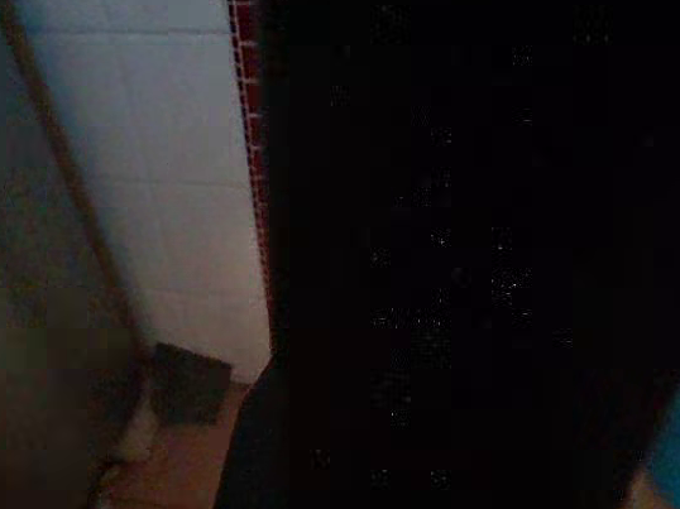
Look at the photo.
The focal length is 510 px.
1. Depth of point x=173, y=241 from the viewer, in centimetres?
83.0 cm
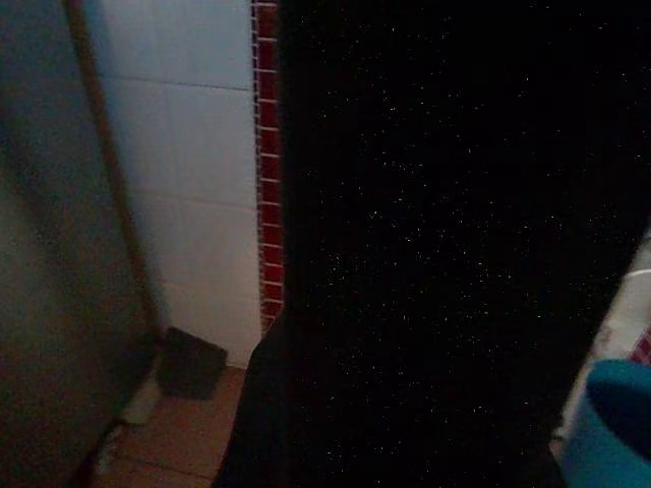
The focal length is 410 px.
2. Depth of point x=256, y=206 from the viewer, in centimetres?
75.7 cm
